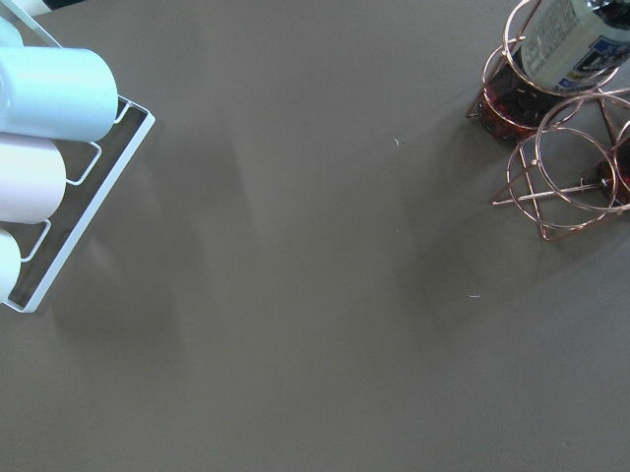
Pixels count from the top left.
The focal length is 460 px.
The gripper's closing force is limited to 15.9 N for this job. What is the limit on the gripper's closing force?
The closing force is limited to 15.9 N.
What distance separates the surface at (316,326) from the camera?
around 41.3 centimeters
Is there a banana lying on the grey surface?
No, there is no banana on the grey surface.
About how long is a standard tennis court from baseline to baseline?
A standard tennis court is about 23.77 metres (78 feet) long.
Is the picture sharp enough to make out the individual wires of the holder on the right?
Yes, the individual wires of the holder can be made out clearly.
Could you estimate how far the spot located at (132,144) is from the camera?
around 45.0 centimeters
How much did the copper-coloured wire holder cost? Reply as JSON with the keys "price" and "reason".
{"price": null, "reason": "The photo doesn't show what the holder cost."}
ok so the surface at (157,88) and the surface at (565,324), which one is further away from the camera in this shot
the surface at (157,88)
